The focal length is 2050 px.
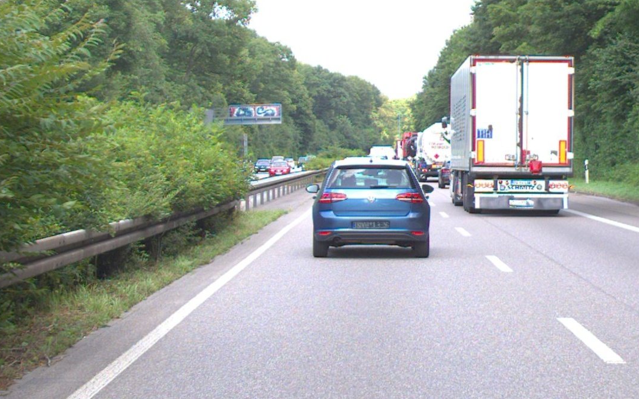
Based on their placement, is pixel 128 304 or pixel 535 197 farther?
pixel 535 197

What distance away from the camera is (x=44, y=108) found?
15.1 meters

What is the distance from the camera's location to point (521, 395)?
1294 centimetres

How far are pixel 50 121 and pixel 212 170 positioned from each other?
55.8ft

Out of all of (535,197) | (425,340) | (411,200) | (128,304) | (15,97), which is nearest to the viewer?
(15,97)

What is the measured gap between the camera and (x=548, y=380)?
13.7 metres

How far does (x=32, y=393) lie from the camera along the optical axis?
13116 mm

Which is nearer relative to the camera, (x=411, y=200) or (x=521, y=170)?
(x=411, y=200)

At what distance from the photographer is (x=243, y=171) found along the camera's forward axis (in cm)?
3413

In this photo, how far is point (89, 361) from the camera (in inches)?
594

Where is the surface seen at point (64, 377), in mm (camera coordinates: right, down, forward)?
(-1741, 1210, 14157)

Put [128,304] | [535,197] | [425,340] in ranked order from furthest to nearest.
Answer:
[535,197], [128,304], [425,340]

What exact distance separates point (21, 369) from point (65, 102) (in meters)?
2.28

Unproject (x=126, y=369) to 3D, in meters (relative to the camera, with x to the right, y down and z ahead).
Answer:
(-1.36, 1.19, 14.61)

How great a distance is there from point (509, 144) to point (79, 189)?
33987 mm

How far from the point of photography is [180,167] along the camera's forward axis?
91.0 ft

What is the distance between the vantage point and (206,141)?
33.2 m

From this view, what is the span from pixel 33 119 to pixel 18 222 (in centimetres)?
70

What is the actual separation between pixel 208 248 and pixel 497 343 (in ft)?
46.9

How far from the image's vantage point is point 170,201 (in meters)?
25.4

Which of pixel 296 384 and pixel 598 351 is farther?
pixel 598 351

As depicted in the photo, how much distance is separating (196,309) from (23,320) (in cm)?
307

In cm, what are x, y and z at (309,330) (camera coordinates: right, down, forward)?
(-8, 112, 1765)
